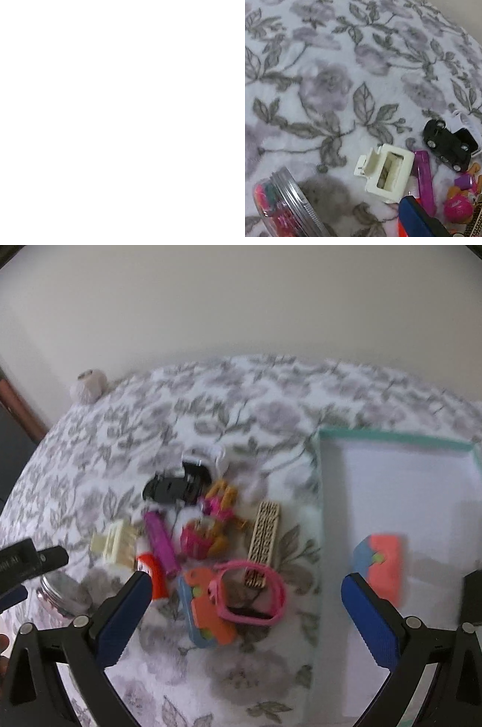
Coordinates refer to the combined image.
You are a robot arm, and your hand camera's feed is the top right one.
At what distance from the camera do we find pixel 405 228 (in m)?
0.102

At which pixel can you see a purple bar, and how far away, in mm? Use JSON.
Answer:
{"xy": [424, 182], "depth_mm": 199}

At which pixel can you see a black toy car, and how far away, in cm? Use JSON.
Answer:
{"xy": [448, 145], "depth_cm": 21.3}

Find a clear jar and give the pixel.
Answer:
[289, 211]

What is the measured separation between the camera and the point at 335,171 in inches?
7.24

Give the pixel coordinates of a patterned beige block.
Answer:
(480, 215)

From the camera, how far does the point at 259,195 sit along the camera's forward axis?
108 millimetres

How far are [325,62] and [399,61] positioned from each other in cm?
10.7

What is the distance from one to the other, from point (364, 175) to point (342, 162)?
2.8 centimetres

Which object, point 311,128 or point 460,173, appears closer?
point 311,128

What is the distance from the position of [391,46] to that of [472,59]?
0.205 meters

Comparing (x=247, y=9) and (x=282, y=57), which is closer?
(x=282, y=57)

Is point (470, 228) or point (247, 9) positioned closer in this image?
point (470, 228)

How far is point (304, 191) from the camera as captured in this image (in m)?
0.167

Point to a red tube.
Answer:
(404, 236)

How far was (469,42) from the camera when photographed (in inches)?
15.07

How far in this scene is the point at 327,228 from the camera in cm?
16.0

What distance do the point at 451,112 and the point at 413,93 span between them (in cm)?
6.9

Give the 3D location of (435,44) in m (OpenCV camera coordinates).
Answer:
(0.137, -0.137, 0.326)

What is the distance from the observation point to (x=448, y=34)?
1.186 ft

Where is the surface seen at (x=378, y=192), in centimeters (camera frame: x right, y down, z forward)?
(1.5, 6.5, 16.5)

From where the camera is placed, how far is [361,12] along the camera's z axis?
301 millimetres

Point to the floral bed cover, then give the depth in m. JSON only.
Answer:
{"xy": [269, 58], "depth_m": 0.213}
